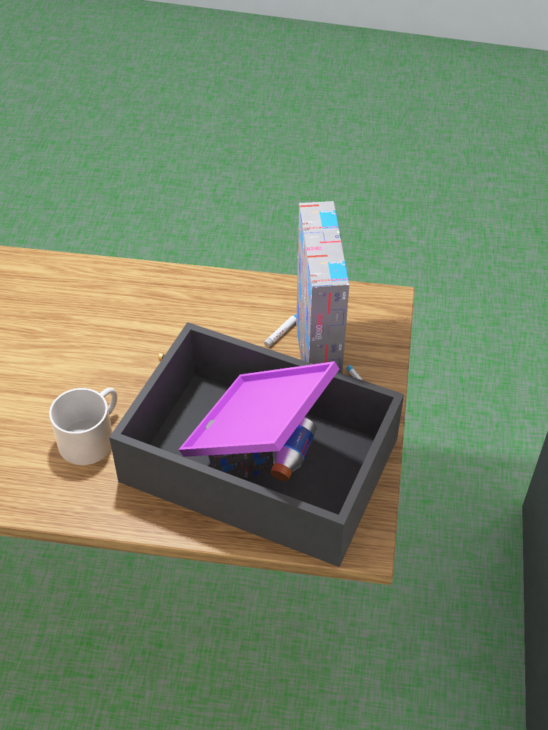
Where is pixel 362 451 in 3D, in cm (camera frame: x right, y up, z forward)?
(14.4, -14.2, 168.3)

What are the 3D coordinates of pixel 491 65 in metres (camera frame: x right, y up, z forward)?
(0.767, 1.059, 3.633)

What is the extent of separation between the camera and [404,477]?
2494mm

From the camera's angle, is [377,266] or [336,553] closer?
[336,553]

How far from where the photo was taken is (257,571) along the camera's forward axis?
232.9 centimetres

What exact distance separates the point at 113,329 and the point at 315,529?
23.22 inches

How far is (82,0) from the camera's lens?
3909 millimetres

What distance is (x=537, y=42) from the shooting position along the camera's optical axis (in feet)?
12.068

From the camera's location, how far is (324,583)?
2309mm

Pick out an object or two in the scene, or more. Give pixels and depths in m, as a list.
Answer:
- marker [280,331]: 1.841 m
- mug [82,417]: 1.715 m

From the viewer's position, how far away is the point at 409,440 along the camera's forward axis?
2.568 m

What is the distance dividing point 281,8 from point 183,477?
8.887ft

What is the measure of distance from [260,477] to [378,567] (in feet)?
0.787

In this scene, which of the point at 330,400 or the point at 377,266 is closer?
the point at 330,400

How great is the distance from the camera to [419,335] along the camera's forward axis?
2.797 meters

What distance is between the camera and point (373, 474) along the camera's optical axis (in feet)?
5.164

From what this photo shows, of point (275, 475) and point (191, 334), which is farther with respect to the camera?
point (191, 334)

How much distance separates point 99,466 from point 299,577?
800 mm
